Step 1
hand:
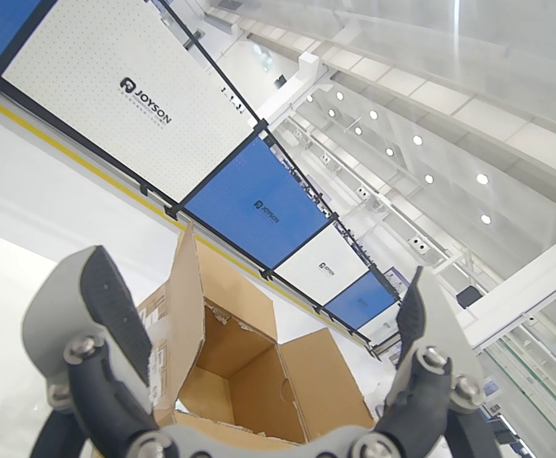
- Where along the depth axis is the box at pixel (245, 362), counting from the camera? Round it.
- 2 feet or so.
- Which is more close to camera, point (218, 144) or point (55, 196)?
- Point (55, 196) is the nearer one.
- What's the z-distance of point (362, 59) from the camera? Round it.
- The depth is 26 feet.
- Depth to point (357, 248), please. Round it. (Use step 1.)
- That's 14 feet.
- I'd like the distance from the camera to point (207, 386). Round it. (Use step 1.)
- 2 feet from the camera.
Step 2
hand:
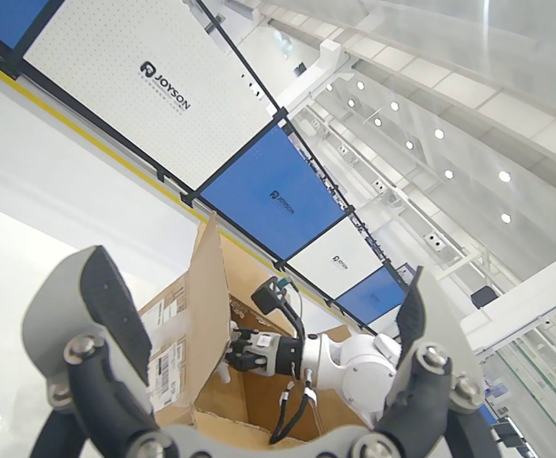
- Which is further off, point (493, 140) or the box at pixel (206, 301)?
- My answer is point (493, 140).
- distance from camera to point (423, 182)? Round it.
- Approximately 28 feet.
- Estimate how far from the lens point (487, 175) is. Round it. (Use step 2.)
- Roughly 23 feet.
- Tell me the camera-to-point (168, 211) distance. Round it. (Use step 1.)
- Close to 9 feet.
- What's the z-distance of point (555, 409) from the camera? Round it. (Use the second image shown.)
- The depth is 22 feet.
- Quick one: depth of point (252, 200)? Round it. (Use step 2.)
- I'd estimate 10 feet.
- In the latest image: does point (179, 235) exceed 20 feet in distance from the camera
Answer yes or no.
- No
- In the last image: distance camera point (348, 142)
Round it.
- Looks like 28 feet.
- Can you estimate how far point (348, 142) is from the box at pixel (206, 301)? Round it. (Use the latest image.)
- ~29 feet
